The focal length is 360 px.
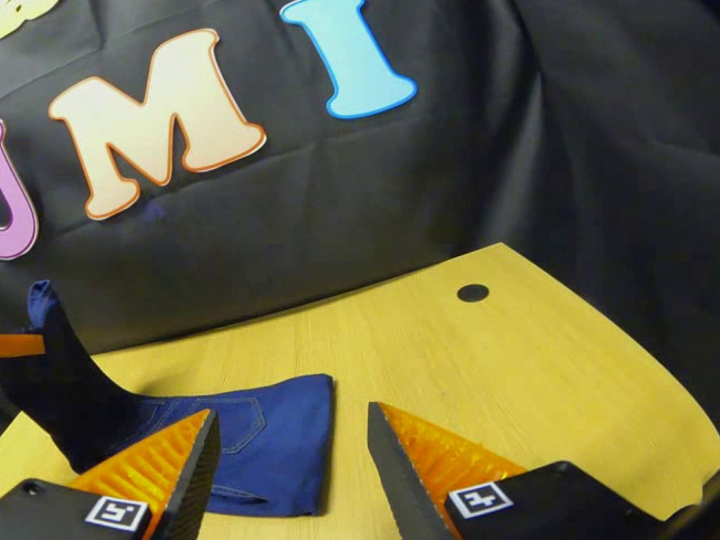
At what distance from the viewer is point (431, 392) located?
0.40 meters

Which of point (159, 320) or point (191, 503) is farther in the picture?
point (159, 320)

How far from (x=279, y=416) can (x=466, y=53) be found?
77.7cm

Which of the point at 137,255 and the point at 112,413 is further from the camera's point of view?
the point at 137,255

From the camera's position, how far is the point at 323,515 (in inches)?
10.53

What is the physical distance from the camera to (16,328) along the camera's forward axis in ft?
1.80

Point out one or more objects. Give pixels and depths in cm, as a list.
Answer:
- jeans (268, 440): 36.0 cm
- black cloth wall (264, 220): 59.5 cm
- table (462, 362): 43.6 cm

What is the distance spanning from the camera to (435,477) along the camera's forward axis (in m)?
0.10

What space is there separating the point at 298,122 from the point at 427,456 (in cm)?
58.1

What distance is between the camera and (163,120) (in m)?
0.49

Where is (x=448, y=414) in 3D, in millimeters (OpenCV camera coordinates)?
(107, 182, 362)

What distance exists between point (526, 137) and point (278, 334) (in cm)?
69.3

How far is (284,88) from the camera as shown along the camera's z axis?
0.53 metres

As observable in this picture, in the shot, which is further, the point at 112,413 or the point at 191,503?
the point at 112,413

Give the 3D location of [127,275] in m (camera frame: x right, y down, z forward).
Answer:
(-0.444, 0.015, 0.575)

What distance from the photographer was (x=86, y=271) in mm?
547

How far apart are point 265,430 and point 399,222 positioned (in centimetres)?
46.0

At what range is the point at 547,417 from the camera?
31.1cm
